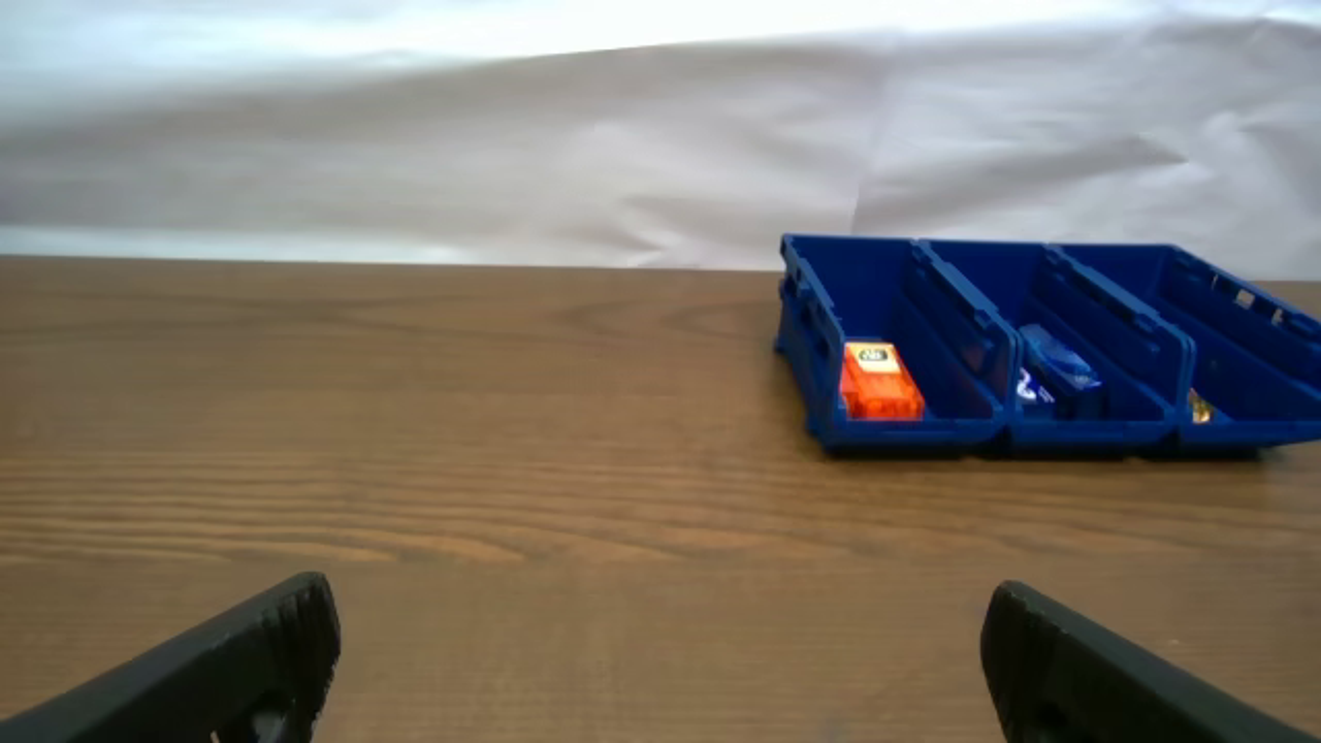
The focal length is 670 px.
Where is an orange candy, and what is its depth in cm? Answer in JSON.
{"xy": [878, 389], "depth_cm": 39.7}
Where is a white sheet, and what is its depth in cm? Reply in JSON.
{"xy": [543, 133], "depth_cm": 56.2}
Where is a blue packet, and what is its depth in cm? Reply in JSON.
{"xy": [1053, 362], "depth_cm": 42.4}
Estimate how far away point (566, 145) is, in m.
0.567
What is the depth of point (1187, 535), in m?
0.351
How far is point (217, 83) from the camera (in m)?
0.535
